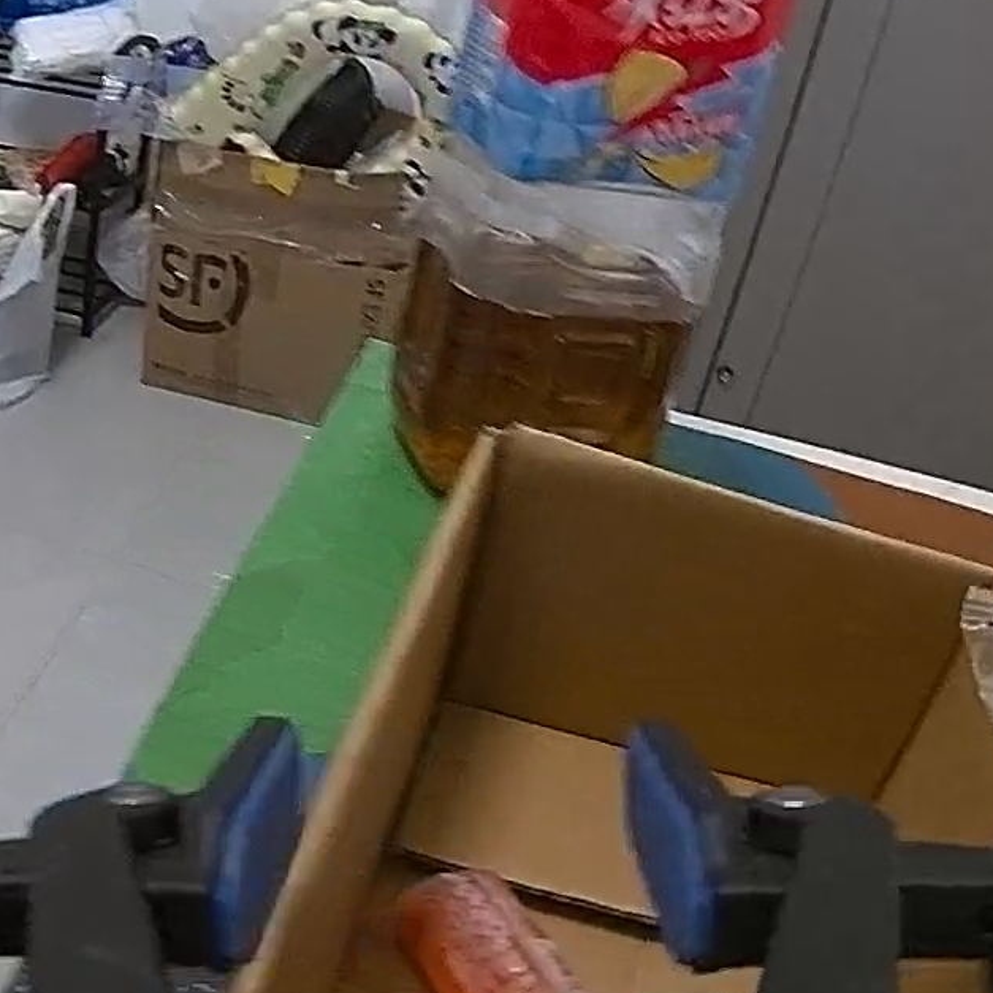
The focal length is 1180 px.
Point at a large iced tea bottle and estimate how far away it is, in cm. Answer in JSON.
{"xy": [615, 68], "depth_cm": 37.2}
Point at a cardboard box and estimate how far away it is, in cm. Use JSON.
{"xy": [281, 262], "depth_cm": 167.6}
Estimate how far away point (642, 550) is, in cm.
31.9
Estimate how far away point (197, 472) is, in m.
1.666
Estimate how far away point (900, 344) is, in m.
1.939
